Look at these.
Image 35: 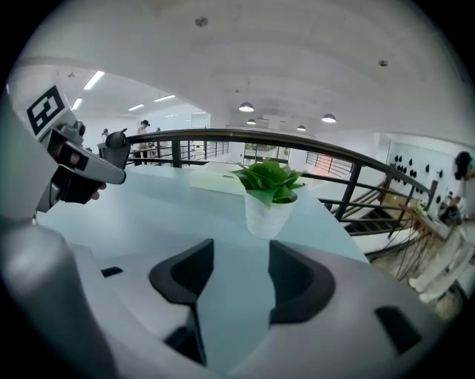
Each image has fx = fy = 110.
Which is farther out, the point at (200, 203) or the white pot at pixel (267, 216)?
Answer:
point at (200, 203)
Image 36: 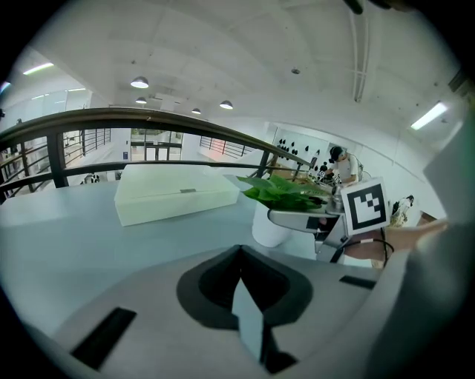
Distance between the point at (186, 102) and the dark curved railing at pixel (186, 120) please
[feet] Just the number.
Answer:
22.2
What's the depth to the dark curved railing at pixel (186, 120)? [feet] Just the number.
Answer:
1.5
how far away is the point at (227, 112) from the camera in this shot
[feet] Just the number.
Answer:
16.0
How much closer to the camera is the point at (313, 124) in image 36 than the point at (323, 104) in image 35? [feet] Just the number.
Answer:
2.4
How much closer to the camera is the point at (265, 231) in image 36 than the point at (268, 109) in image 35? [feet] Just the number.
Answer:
16.8
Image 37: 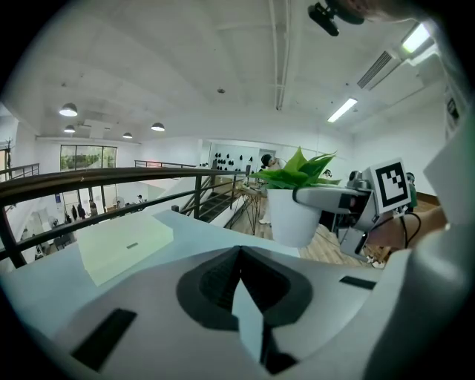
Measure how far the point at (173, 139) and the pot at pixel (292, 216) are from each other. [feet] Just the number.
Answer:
19.5
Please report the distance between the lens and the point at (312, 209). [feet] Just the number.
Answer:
0.5
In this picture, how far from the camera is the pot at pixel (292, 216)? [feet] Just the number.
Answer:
0.5
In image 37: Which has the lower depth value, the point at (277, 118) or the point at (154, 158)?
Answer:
point at (277, 118)
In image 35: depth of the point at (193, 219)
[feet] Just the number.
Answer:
0.8
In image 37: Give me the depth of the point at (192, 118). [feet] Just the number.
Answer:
13.0
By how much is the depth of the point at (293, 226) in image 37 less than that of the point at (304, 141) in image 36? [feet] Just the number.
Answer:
14.2
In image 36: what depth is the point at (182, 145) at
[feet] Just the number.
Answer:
22.4
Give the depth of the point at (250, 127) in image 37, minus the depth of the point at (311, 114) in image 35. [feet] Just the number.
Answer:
-3.4
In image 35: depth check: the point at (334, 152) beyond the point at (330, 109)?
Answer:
no
